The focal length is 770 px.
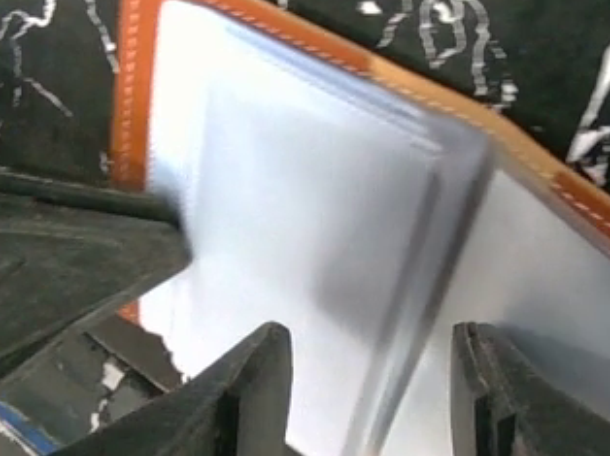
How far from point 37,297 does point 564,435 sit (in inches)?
4.64

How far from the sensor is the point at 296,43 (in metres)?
0.152

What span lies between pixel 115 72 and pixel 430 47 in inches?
3.33

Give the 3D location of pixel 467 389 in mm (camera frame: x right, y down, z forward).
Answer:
(25, 25, 114)

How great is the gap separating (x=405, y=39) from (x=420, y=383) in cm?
7.3

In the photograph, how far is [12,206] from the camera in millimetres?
161

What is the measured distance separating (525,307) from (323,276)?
0.043m

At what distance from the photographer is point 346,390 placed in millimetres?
170

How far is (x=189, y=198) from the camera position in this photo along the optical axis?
0.585 feet

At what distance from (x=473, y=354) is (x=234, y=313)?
76 mm

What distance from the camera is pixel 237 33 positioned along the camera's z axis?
0.155 m

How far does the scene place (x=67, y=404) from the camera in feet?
0.916

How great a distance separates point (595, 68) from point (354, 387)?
3.35 inches

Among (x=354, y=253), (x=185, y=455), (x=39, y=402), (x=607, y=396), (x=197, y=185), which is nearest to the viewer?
(x=185, y=455)

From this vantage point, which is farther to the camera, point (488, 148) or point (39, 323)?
point (39, 323)

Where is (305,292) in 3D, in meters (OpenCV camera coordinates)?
(0.001, 0.014, 0.165)

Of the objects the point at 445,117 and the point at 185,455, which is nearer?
the point at 185,455

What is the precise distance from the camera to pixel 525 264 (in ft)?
0.444

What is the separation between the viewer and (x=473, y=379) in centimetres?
11.0

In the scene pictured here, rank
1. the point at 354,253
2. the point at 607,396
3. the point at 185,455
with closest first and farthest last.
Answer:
1. the point at 185,455
2. the point at 607,396
3. the point at 354,253

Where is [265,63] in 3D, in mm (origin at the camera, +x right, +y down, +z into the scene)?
(-7, -32, 151)

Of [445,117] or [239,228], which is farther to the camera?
[239,228]

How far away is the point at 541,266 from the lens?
5.24 inches
